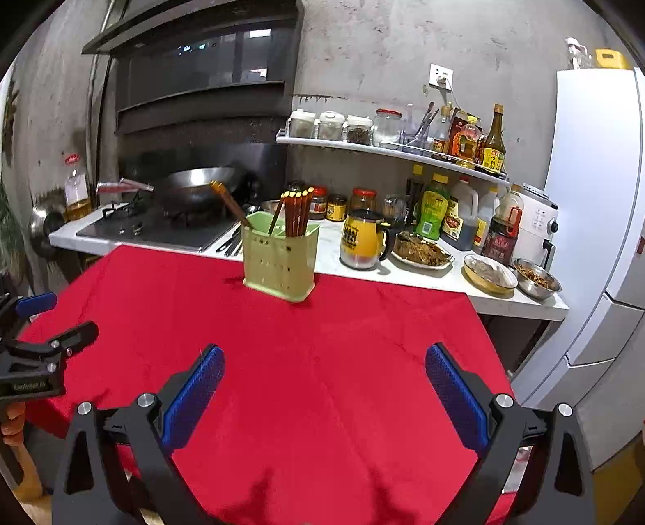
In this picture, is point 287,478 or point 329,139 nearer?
point 287,478

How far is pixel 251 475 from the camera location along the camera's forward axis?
7.66 inches

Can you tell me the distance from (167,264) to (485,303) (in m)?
0.827

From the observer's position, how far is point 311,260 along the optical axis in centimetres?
48.3

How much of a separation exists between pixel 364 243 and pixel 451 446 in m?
0.450

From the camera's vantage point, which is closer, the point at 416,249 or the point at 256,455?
the point at 256,455

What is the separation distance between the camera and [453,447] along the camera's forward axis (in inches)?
9.10

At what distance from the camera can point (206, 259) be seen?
1.925 ft

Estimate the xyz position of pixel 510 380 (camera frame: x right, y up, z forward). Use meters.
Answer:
(0.786, -0.476, 0.752)

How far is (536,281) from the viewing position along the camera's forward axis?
61.2 centimetres

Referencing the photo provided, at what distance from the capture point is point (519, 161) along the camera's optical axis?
0.738 meters

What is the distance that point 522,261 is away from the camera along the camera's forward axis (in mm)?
677

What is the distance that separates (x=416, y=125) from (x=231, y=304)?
2.449 ft

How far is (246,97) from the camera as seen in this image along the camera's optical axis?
2.481ft

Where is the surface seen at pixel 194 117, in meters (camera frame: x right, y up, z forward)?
(-0.508, 0.587, 0.799)

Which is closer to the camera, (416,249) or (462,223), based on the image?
(416,249)

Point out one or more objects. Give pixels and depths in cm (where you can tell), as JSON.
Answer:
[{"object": "fridge", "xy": [600, 192]}, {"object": "yellow mug", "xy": [360, 241], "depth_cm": 57.7}]

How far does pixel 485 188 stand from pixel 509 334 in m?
0.586
